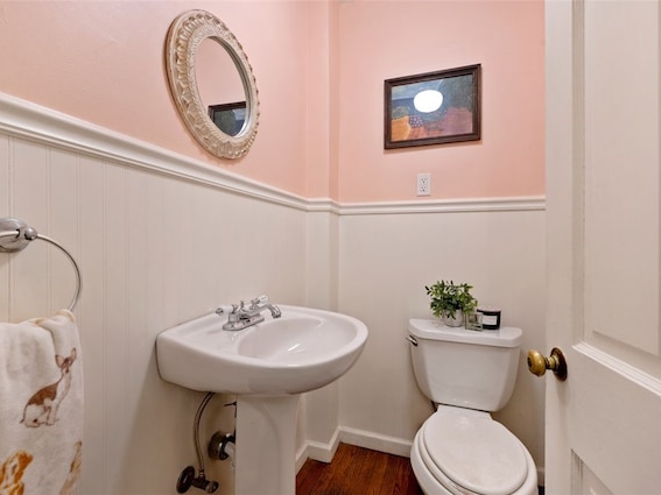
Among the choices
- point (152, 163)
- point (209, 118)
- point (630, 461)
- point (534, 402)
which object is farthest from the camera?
point (534, 402)

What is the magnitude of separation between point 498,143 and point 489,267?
595mm

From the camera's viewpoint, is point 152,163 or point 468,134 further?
point 468,134

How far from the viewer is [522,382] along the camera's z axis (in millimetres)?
1387

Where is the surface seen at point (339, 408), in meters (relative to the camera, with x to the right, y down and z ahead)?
(0.05, 0.88, 1.65)

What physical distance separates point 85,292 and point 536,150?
5.74 ft

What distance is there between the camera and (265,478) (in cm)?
81

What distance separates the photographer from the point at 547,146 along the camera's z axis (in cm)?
62

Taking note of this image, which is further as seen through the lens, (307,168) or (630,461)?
(307,168)

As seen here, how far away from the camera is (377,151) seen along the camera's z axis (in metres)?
1.63

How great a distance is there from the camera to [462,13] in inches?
58.7

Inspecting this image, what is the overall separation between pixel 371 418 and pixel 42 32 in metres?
1.83

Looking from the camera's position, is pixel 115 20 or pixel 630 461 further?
pixel 115 20

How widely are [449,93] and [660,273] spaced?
1396 millimetres

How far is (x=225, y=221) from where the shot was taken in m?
0.97

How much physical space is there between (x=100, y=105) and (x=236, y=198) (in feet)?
1.51

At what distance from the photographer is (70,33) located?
55cm

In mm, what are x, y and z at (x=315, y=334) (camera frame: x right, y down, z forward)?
(-54, 309, 1056)

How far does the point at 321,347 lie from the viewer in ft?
3.31

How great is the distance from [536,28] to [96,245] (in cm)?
193

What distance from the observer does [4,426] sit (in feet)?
1.26

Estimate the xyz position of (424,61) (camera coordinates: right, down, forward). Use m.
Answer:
(0.48, -0.96, 1.55)

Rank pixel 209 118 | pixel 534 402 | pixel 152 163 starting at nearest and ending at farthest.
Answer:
pixel 152 163 → pixel 209 118 → pixel 534 402
